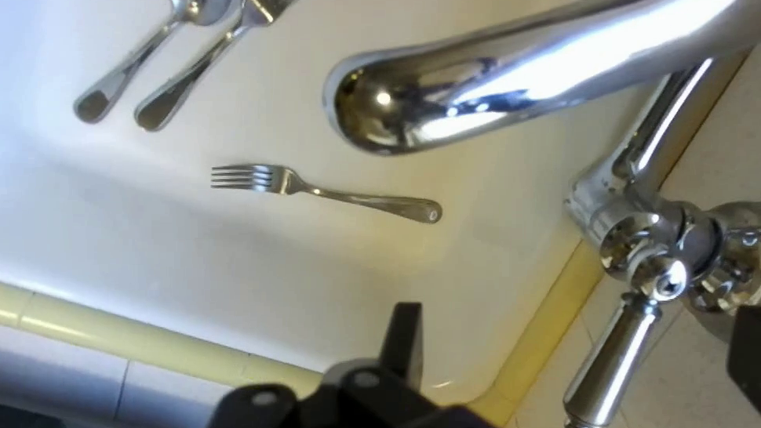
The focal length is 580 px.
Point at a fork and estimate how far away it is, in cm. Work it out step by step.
Location: (336, 195)
Edge pixels: (211, 170), (441, 209)
Size in the image = √((441 - 211)² + (209 - 170)²) = 233 px
True size ≈ 21.8 cm
Distance = focal length × true size / size in the image = 580 × 21.8 / 233 = 54.3 cm
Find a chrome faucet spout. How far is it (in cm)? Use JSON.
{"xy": [540, 61], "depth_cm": 15.5}
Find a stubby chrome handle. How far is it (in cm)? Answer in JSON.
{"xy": [610, 364], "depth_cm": 20.2}
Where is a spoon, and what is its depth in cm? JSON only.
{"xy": [144, 49], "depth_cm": 47.6}
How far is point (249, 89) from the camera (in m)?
0.505
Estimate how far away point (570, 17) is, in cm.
15.6
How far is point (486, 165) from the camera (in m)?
0.551
